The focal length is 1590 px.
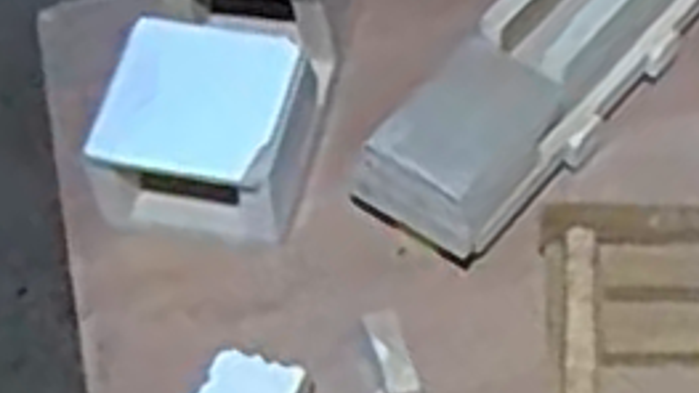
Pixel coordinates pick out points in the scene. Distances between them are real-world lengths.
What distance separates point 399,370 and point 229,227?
13.8cm

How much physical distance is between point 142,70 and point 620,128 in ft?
0.927

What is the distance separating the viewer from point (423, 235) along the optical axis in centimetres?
87.0

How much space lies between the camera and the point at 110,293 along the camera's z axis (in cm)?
89.7

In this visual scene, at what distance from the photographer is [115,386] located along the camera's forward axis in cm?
85.8

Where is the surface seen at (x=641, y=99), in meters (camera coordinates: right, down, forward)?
(0.179, -0.060, 0.971)

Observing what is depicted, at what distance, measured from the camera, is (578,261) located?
2.743 ft

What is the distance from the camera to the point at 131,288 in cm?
89.6

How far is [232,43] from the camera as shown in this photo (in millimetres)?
893

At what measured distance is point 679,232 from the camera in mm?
851

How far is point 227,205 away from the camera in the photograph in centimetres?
89.6

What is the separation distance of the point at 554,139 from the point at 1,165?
982mm

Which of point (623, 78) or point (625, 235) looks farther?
point (623, 78)

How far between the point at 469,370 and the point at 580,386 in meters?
0.073

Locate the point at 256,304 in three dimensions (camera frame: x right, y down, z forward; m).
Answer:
(-0.051, 0.060, 0.885)

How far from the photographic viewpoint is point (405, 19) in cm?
103.4

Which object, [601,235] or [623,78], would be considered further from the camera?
[623,78]

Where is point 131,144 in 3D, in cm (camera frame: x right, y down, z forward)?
(-11.7, -2.8, 86.4)

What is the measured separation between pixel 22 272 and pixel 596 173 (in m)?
0.951

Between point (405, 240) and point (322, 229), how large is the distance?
0.158 feet
